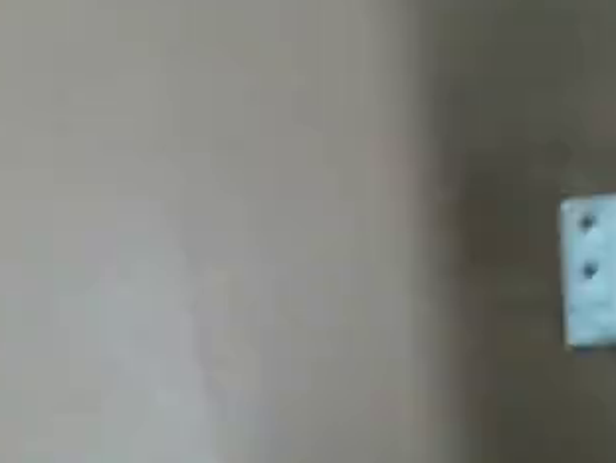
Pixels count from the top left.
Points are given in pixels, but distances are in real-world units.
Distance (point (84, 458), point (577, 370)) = 35.9 cm
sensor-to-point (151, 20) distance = 51.9 cm
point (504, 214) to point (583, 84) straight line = 10.1 cm
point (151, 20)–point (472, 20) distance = 21.3 cm
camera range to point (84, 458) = 54.9 cm
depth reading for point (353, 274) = 53.3 cm
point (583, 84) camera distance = 51.8 cm
